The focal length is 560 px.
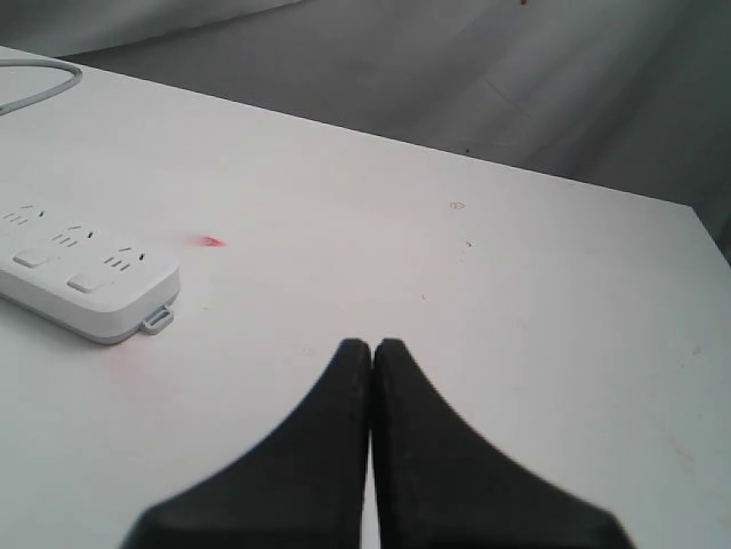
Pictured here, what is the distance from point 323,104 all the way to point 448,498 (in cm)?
98.9

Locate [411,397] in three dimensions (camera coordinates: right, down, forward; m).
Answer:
(0.008, 0.023, 0.090)

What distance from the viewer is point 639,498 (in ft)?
1.049

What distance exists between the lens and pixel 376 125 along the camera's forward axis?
1.013 meters

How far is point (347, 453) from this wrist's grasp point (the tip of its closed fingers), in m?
0.049

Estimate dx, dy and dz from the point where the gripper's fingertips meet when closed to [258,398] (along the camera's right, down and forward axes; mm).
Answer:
(-63, 51, 207)

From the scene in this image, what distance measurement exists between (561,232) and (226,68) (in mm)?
675

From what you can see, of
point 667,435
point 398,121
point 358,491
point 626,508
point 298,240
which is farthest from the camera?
point 398,121

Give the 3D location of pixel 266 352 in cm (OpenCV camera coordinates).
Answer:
(-6.2, 6.4, 35.8)

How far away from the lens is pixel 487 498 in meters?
0.060

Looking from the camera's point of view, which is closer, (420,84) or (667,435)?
(667,435)

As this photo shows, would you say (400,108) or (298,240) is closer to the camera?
(298,240)

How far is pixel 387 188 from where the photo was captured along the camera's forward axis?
0.580 m

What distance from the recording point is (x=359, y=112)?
1005 mm

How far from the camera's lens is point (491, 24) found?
2.954 ft

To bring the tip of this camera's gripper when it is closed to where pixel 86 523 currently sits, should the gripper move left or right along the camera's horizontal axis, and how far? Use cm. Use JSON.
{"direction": "left", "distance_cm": 12.6}

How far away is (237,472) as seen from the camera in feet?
0.217

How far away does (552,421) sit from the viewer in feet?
1.165

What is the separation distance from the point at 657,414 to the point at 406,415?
1.177ft

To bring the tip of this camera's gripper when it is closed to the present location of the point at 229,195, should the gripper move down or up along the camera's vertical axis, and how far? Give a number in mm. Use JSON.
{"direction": "up", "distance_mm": 85}

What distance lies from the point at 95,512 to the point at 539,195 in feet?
1.722

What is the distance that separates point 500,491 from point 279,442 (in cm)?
2.9

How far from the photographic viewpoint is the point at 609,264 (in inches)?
20.90

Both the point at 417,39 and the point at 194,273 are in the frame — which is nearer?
the point at 194,273

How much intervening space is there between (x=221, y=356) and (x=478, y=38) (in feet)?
2.452

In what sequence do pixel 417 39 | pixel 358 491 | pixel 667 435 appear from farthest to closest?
1. pixel 417 39
2. pixel 667 435
3. pixel 358 491

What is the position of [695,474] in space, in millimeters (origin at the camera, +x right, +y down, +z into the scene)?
(198, 133, 341)
